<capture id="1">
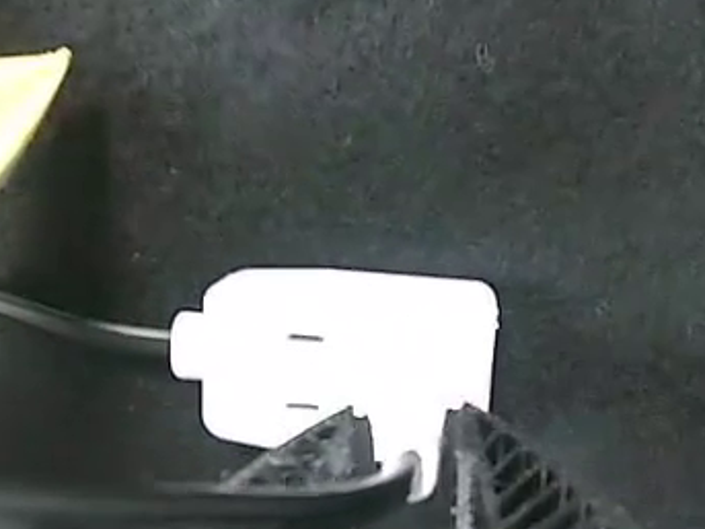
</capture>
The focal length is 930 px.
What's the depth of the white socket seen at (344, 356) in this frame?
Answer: Approx. 15.3 centimeters.
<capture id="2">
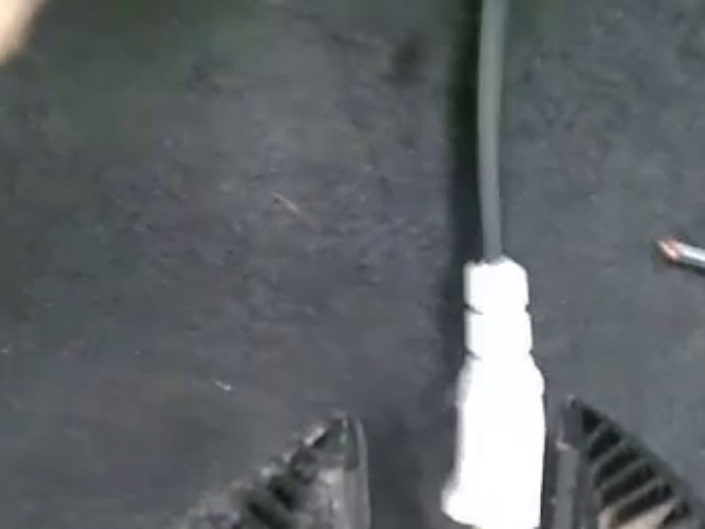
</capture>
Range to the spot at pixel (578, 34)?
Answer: Approx. 14.0 centimeters.
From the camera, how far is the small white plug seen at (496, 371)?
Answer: Approx. 14.8 centimeters.
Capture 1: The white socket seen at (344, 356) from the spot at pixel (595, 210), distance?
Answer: Approx. 5.0 centimeters.
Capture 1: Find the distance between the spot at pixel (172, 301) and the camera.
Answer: Approx. 17.9 centimeters.
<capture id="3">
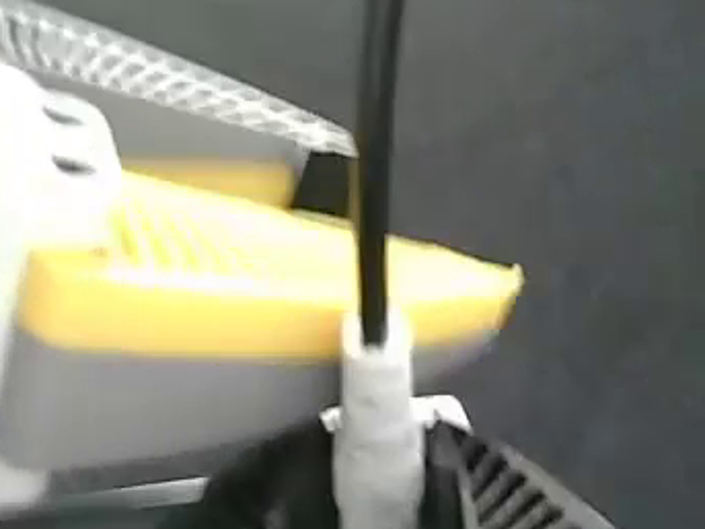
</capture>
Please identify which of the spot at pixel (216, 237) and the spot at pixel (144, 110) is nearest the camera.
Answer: The spot at pixel (216, 237).
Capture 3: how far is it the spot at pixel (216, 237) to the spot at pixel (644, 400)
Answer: Approx. 19.7 centimeters.
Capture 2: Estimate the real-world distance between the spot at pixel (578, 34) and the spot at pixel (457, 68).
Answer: Approx. 1.9 centimeters.
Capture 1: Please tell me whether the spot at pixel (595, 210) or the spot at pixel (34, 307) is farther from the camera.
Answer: The spot at pixel (34, 307).
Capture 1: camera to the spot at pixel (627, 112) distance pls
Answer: Approx. 15.7 centimeters.
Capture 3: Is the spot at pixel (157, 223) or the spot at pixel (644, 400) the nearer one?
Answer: The spot at pixel (157, 223).
